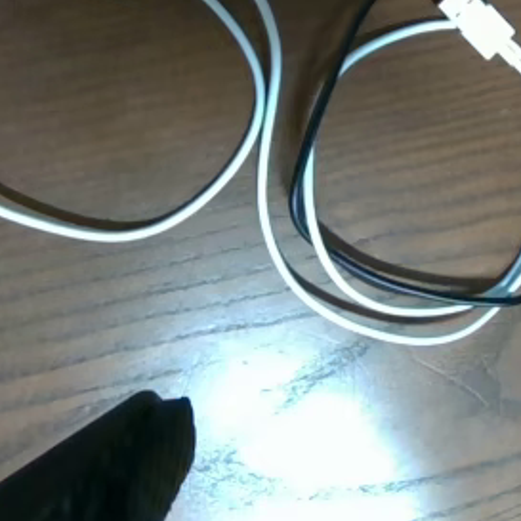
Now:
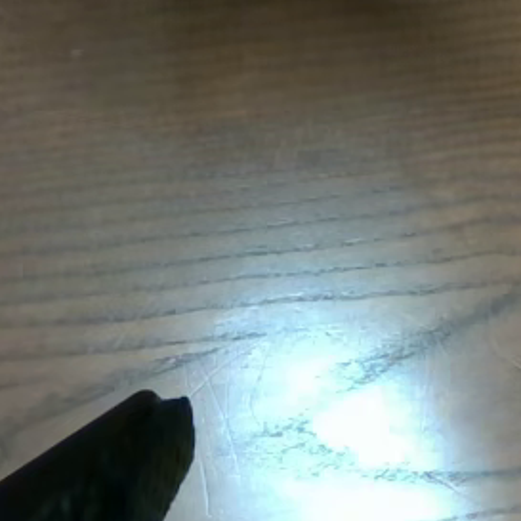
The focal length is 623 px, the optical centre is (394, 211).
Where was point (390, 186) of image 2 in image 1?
[290, 210]
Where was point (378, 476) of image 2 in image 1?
[313, 496]
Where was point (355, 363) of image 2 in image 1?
[277, 388]
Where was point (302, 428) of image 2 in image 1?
[230, 459]
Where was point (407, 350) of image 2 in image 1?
[327, 368]
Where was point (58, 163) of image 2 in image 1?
out of view
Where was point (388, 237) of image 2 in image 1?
[294, 260]
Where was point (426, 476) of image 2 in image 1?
[361, 490]
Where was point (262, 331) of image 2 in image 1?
[177, 367]
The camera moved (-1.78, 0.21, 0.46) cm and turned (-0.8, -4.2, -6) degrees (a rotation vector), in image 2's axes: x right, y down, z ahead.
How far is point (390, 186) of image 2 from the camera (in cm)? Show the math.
Same point in image 1: (290, 210)
Lens distortion: small
With the camera's turn undone = (290, 210) rotated by (0.8, 4.2, 6) degrees = (337, 193)
Parallax in x = 337 - 390 = -53 px
Pixels from centre = 337 - 394 = -57 px
Depth = (focal length * move right - pixels from centre * move ahead) / parallax = (623 * (-1.78) - (-57) * 0.46) / (-53) = (-1108.94 - (-26.22)) / (-53) = -1082.72 / (-53) = 20.4 cm
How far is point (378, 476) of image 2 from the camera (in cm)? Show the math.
Same point in image 1: (313, 496)
Lens distortion: small
With the camera's turn undone = (313, 496) rotated by (0.8, 4.2, 6) degrees = (331, 476)
Parallax in x = 331 - 378 = -47 px
Pixels from centre = 331 - 394 = -63 px
Depth = (focal length * move right - pixels from centre * move ahead) / parallax = (623 * (-1.78) - (-63) * 0.46) / (-47) = (-1108.94 - (-28.98)) / (-47) = -1079.96 / (-47) = 23.0 cm
